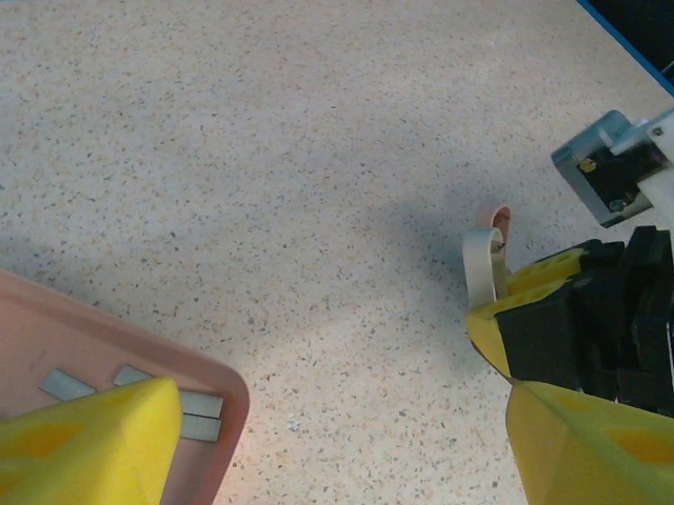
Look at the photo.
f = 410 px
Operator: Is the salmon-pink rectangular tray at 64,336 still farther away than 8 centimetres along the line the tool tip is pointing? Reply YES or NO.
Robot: YES
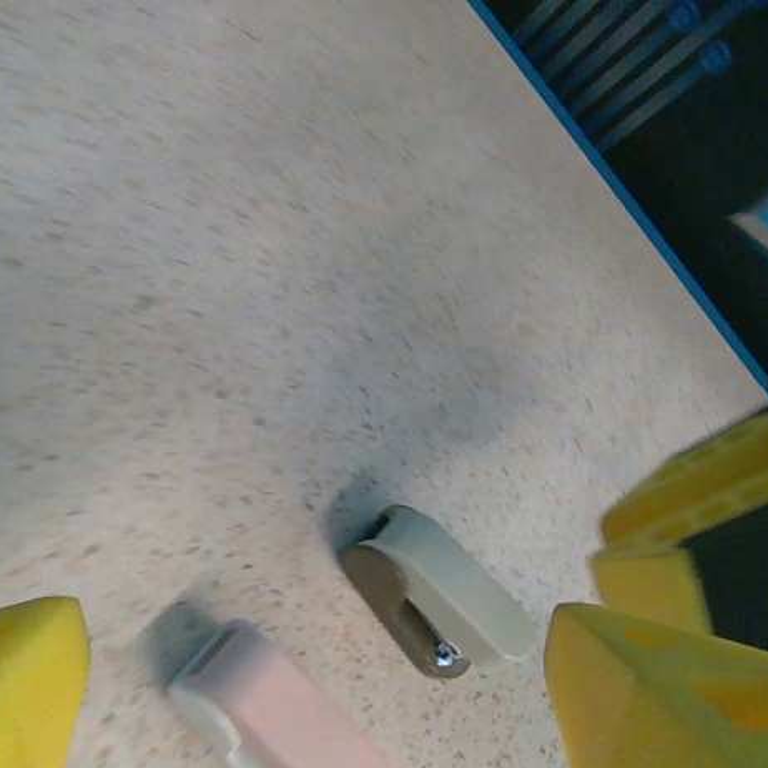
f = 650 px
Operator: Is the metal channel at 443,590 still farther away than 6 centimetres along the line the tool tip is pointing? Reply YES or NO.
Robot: YES
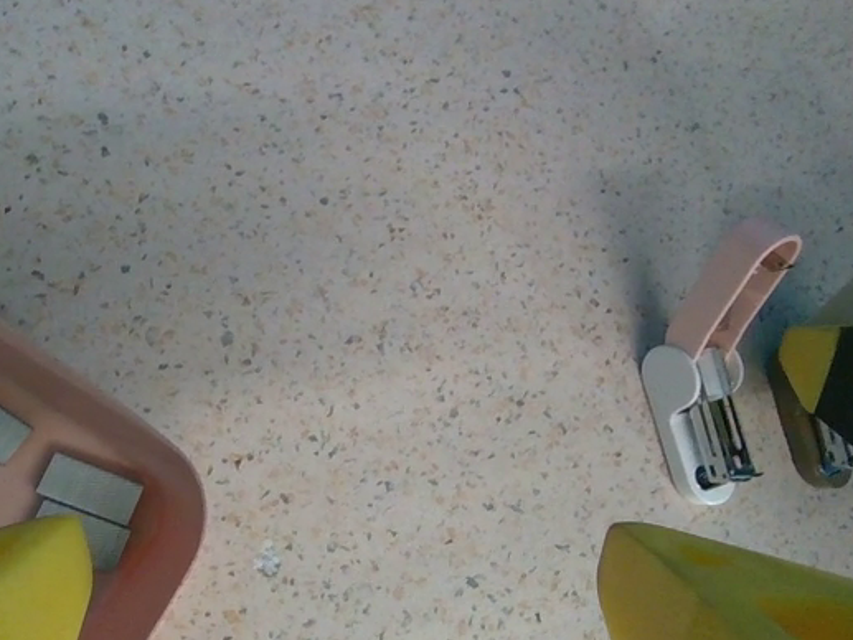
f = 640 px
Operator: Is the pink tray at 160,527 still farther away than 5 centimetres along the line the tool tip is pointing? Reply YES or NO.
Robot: YES
